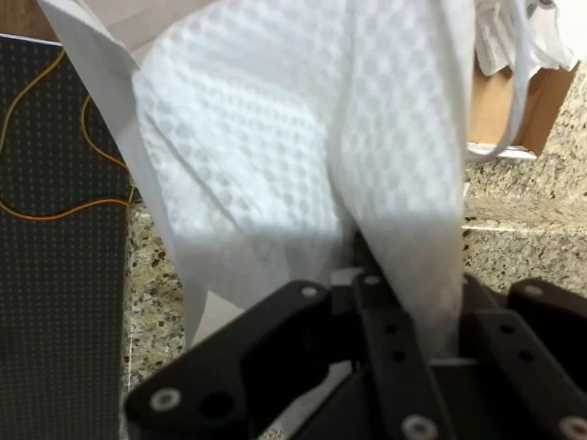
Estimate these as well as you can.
Camera-to-towel at [296, 140] range? [cm]
=> ~16 cm
Given 300 cm, is the point at [41, 351] nearer the camera than that?
=> yes
Hey, which is nearer the camera, the point at [472, 366] or the point at [565, 199]?
=> the point at [472, 366]
Could you estimate how far the point at [483, 325] is from the camera? [cm]
=> ~10 cm
When you look at this photo, can you tell me which of the two, the point at [46, 76] or the point at [475, 176], is positioned farther away from the camera that took it?
=> the point at [46, 76]
If I'm looking through this camera, how far away is the point at [4, 167]? [cm]
=> ~126 cm
Between the point at [475, 176] and the towel at [296, 140], how far is it? [cm]
=> ~60 cm
